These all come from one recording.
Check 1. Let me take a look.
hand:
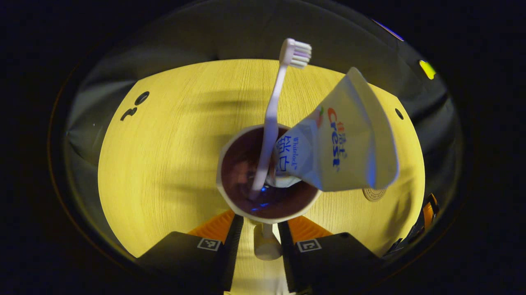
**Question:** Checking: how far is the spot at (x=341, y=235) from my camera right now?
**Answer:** Roughly 56 mm.

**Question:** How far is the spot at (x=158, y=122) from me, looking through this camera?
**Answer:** Roughly 187 mm.

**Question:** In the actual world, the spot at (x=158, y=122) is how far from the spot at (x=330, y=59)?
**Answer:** Roughly 461 mm.

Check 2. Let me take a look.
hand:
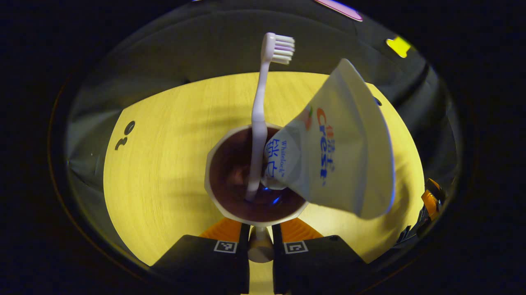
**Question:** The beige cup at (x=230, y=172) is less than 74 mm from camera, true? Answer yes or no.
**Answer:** No.

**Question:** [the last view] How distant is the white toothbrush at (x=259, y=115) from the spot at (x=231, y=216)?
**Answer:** Roughly 79 mm.

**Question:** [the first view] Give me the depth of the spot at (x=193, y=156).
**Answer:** Roughly 175 mm.

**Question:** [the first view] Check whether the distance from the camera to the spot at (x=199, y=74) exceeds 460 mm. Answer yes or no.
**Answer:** No.

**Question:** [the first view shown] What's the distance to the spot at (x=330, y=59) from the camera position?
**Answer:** Roughly 250 mm.

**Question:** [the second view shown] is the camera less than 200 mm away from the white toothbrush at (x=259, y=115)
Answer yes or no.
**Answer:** Yes.

